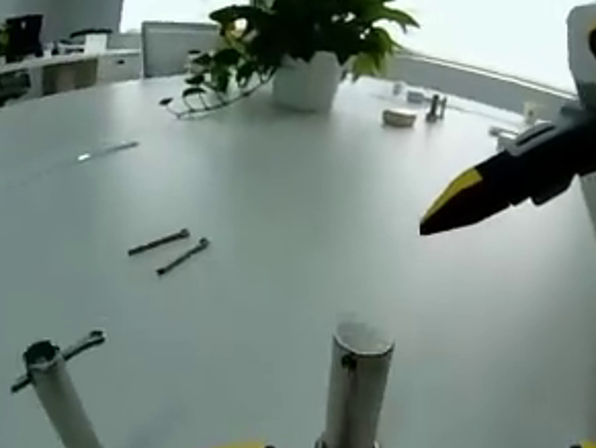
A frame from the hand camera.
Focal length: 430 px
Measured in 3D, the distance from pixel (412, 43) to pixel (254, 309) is 2440 millimeters.
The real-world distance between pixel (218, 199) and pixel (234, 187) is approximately 37 millimeters.
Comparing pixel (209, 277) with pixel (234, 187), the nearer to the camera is pixel (209, 277).
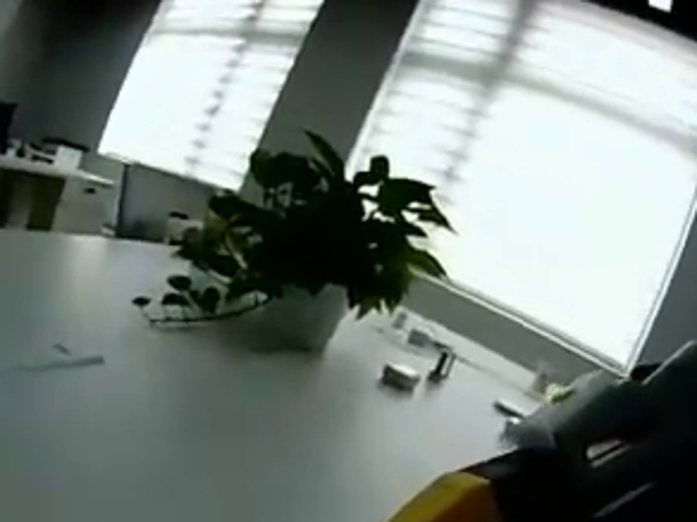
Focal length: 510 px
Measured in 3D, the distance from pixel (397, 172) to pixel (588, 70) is 1189 millimeters.
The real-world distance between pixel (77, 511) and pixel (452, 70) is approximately 2763 millimeters.
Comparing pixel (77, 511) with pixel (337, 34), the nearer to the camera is pixel (77, 511).
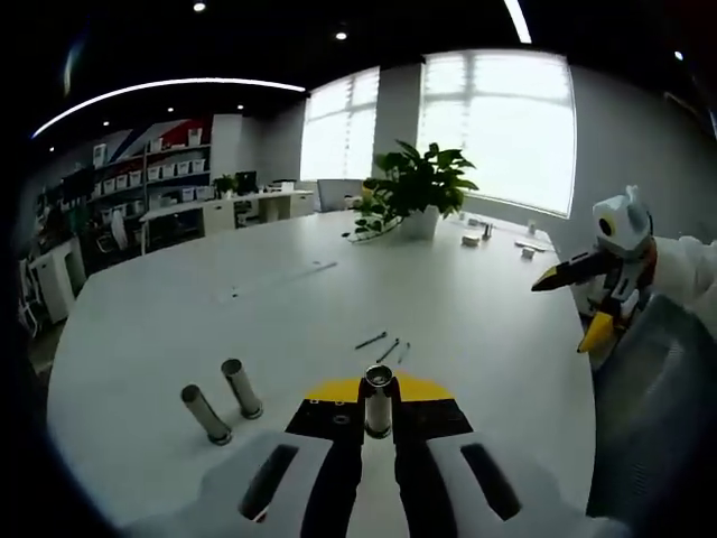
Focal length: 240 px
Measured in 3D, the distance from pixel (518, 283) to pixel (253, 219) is 4271 millimeters.
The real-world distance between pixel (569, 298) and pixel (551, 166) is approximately 1984 millimeters.
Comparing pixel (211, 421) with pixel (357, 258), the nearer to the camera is pixel (211, 421).
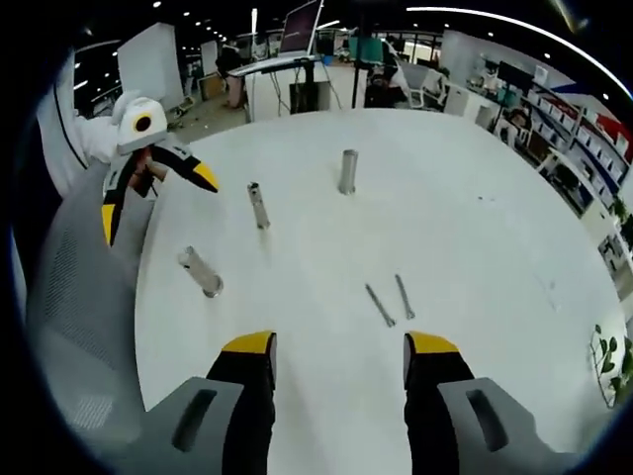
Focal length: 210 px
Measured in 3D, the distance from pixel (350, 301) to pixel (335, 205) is 137 millimeters.
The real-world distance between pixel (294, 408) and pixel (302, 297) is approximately 109 millimeters.
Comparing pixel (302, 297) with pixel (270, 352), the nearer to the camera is pixel (270, 352).
